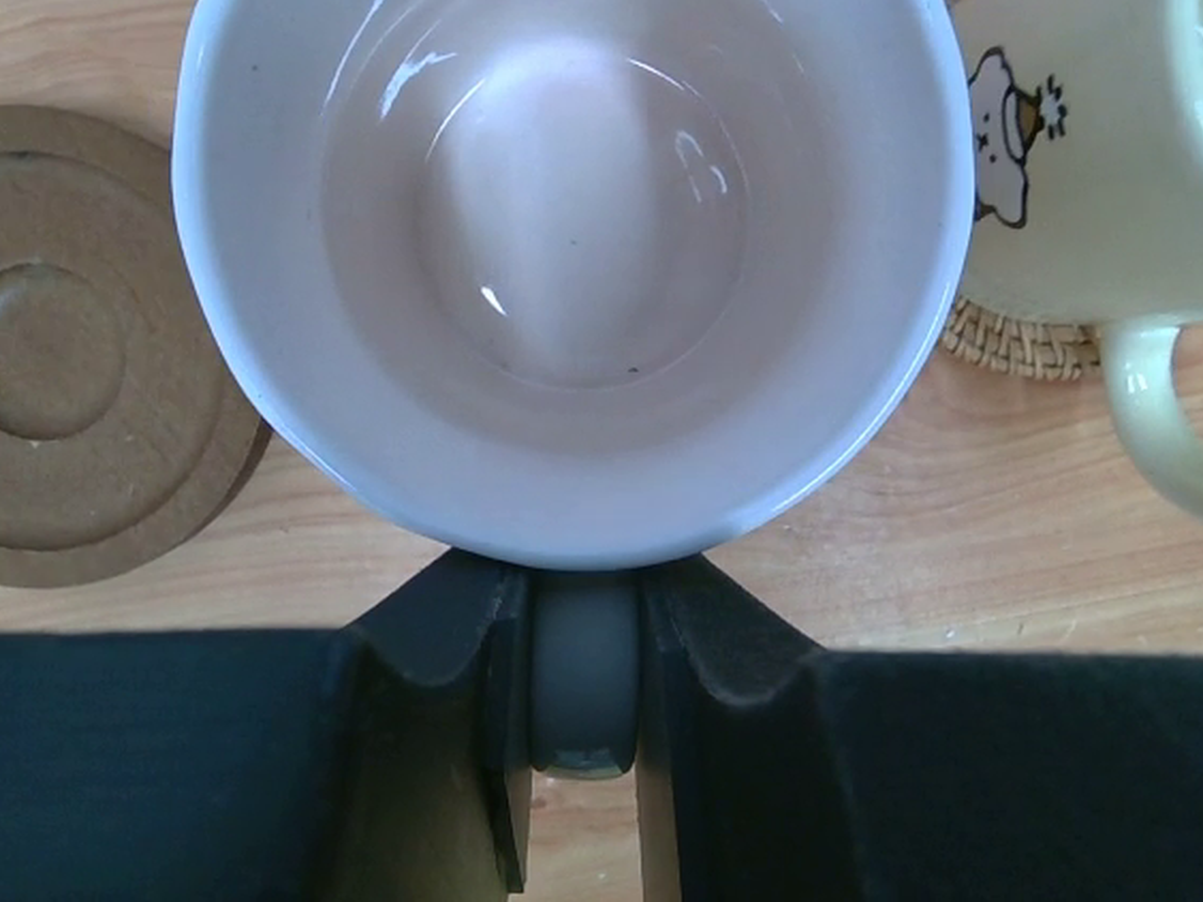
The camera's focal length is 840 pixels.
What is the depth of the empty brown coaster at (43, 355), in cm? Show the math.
Physical span ~ 10.7 cm
Opposite edges: (81, 116), (81, 582)
Span in pixels = 582 - 116 = 466 px
Distance from the camera = focal length * physical span / span in pixels = 840 * 10.7 / 466 = 19.3 cm
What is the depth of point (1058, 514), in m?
0.202
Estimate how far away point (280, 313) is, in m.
0.099
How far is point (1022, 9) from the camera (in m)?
0.127
